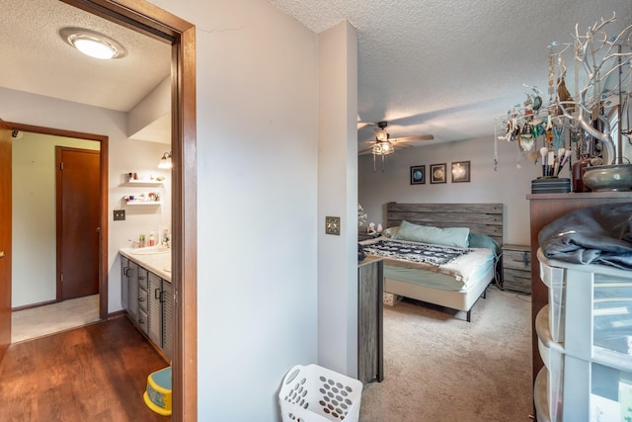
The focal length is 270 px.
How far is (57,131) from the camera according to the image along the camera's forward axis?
2680mm

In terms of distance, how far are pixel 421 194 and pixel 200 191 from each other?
471 cm

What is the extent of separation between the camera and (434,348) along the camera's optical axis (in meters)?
2.47

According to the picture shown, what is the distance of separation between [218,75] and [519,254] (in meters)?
4.45

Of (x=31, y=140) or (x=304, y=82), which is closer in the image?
(x=304, y=82)

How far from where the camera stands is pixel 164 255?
2.76 metres

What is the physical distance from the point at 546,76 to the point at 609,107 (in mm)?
992

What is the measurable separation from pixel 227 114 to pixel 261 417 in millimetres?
1548

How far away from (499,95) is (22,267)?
578 cm

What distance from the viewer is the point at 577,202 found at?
110 cm

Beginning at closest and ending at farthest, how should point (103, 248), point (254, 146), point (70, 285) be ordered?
point (254, 146) → point (103, 248) → point (70, 285)

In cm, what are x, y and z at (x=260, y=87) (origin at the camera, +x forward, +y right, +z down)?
(141, -29, -65)

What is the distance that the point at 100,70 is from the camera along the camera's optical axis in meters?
2.17

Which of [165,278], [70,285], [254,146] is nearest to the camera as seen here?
[254,146]

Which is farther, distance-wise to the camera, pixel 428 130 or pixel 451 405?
pixel 428 130

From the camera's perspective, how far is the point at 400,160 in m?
5.41

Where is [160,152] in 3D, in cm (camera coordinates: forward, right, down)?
(345, -200, -75)

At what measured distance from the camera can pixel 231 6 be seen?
1.29 metres

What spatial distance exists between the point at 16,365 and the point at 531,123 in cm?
400

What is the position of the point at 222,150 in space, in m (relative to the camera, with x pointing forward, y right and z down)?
(1.26, -0.44, -0.28)

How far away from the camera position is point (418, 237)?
4.51m

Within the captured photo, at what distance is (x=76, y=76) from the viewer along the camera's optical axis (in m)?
2.25
